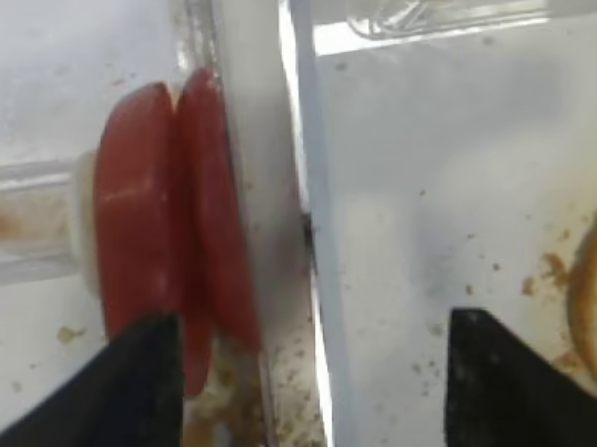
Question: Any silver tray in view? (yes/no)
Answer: yes

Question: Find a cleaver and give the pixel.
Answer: I can't spot any cleaver.

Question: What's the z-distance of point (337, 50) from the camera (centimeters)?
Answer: ~24.1 cm

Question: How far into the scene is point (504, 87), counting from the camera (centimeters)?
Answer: ~24.4 cm

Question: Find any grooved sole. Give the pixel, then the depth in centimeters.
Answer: The camera can't see the grooved sole from here.

